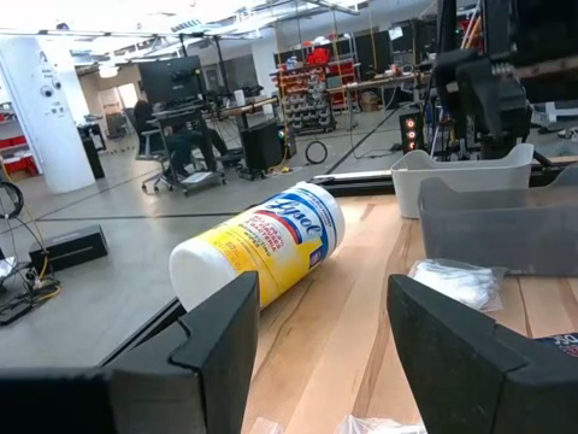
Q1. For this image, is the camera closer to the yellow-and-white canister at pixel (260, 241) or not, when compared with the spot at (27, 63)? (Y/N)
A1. Y

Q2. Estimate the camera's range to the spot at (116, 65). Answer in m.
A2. Its depth is about 5.246 m.

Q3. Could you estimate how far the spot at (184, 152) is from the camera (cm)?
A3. Depth: 435.6 cm.

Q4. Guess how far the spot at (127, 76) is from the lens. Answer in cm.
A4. 537.7 cm, roughly.

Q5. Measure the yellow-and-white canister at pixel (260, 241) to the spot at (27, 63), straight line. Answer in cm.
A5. Around 511.4 cm.

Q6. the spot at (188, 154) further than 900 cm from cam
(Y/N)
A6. N

